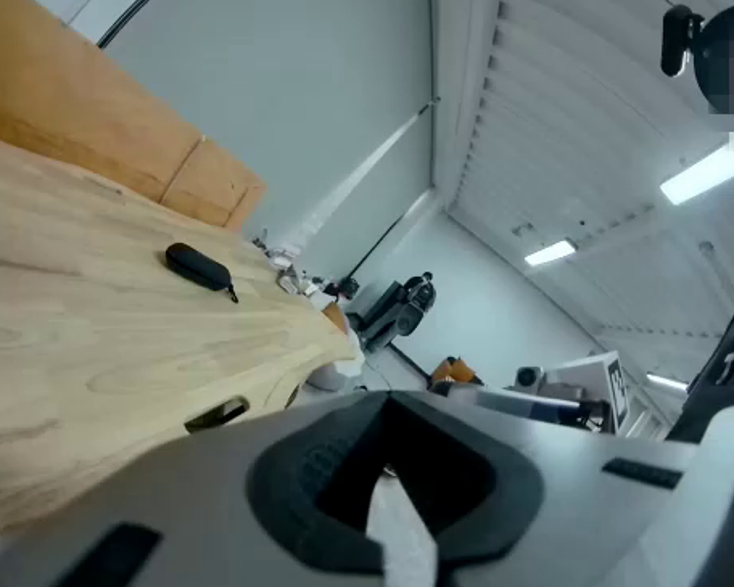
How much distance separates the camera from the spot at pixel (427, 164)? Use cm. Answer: 299.5 cm from the camera.
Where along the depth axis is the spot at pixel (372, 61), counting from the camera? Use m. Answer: The camera is 1.107 m from the spot at pixel (372, 61).
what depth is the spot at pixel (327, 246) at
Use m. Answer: Around 2.473 m.
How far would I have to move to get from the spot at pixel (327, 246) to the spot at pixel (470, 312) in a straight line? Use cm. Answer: They're about 278.5 cm apart.
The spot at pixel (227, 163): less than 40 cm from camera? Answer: No
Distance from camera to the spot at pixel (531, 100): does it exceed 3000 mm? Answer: No
